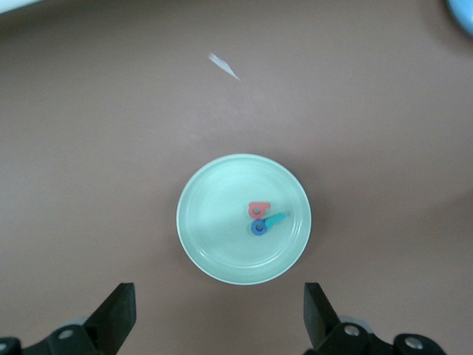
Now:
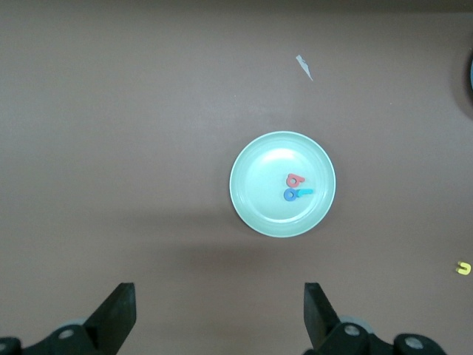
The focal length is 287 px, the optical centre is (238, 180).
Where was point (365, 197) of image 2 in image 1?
[354, 199]
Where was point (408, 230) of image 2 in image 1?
[423, 222]
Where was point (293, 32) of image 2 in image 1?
[196, 28]
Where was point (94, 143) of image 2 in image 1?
[20, 238]
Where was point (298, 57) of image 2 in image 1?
[212, 57]
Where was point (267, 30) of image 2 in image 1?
[163, 39]
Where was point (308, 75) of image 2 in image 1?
[232, 74]
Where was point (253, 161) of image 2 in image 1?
[201, 202]
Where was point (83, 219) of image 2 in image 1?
[42, 322]
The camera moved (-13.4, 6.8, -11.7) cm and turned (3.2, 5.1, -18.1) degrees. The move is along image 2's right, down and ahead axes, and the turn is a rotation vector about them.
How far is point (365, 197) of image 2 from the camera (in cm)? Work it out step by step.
In image 1: (354, 199)
Lens distortion: small
With the camera's turn undone = (354, 199) rotated by (-3.2, -5.1, 18.1) degrees = (313, 245)
Shift in x = 313 - 365 = -52 px
Pixels from centre = 313 - 238 = 75 px
Depth = (focal length × move right - pixels from centre × move ahead) / shift = (287 × (-13.4) - 75 × (-11.7)) / (-52) = (-3845.8 - (-877.5)) / (-52) = -2968.3 / (-52) = 57.1 cm
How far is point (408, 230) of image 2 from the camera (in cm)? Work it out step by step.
In image 1: (423, 222)
Lens distortion: small
With the camera's turn undone = (423, 222) rotated by (-3.2, -5.1, 18.1) degrees = (368, 286)
Shift in y = 286 - 230 = 56 px
Pixels from centre = 286 - 180 = 106 px
Depth = (focal length × move down - pixels from centre × move ahead) / shift = (287 × 6.8 - 106 × (-11.7)) / 56 = (1951.6 - (-1240.2)) / 56 = 3191.8 / 56 = 57.0 cm
